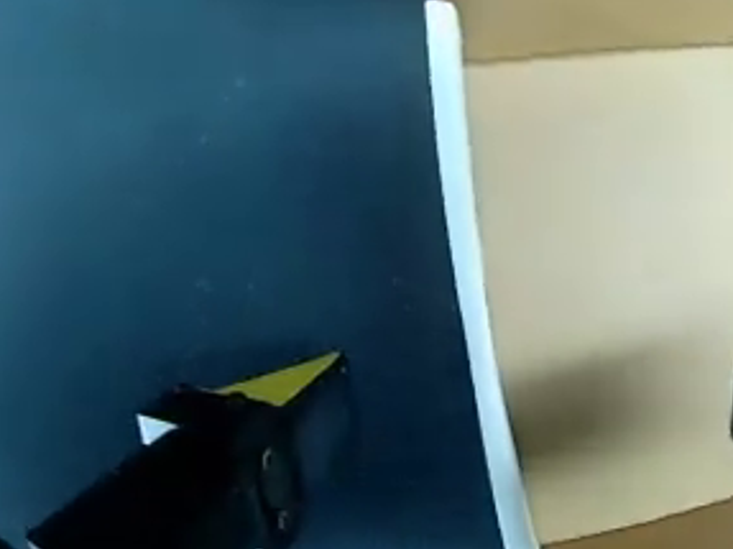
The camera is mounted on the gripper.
For this image, determine the depth of the surface at (685,271). In centimetres, please. Answer in JSON.
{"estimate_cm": 13}
Is the surface at (356,93) at less than 23 cm from the camera? Answer in JSON.
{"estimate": true}
I want to know how far the surface at (323,169) is from the camera. In centimetres, please. Answer in JSON.
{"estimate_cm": 14}
At what distance from the camera does the surface at (535,343) appear, in centimetres? Answer in JSON.
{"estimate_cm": 14}
Can you tell me whether the surface at (621,1) or the surface at (606,501) is closer to the camera? Answer in JSON.
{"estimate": "surface at (621,1)"}
